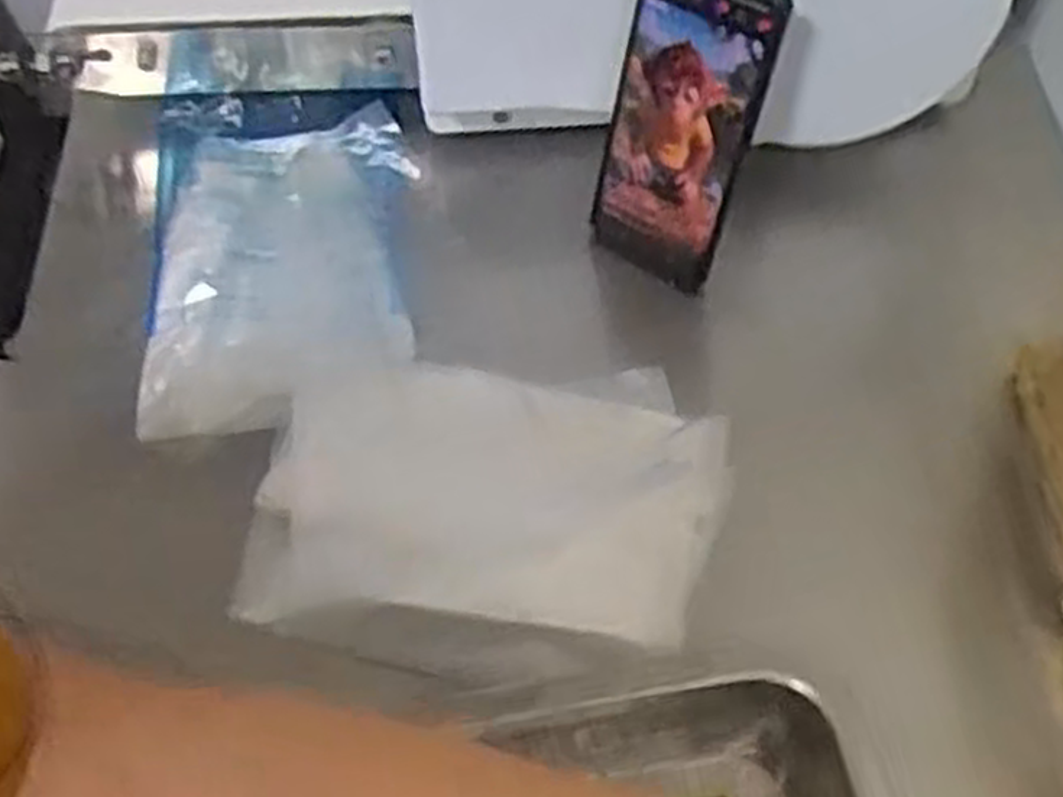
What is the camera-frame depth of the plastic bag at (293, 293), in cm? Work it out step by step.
Edges: (275, 135), (275, 429)
Actual span parallel to the image plane ≈ 16.8 cm
Span in pixels = 429 − 135 = 294 px
Focal length ≈ 1150 px
Distance from the camera = focal length × actual span / span in pixels = 1150 × 16.8 / 294 = 65.7 cm
